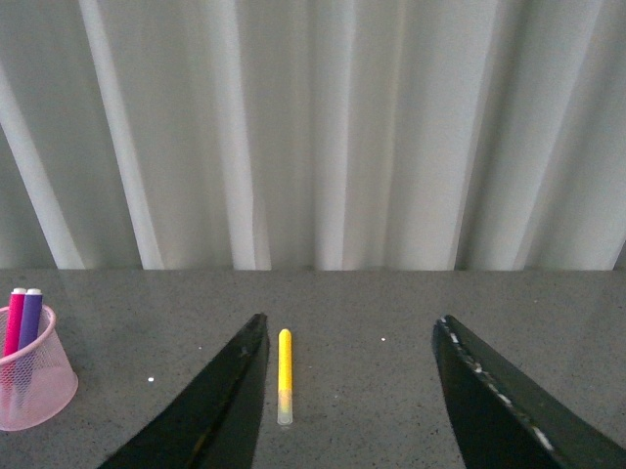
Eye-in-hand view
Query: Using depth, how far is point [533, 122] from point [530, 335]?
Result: 28.7 cm
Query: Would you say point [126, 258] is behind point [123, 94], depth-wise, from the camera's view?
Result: yep
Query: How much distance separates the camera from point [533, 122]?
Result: 52.7 cm
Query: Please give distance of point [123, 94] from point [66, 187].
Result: 19.1 cm
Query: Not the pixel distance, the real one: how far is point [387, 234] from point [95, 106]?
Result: 50.2 cm
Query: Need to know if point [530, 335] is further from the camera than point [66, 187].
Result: nope
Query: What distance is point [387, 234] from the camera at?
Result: 66.8 cm
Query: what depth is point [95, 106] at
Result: 58.1 cm
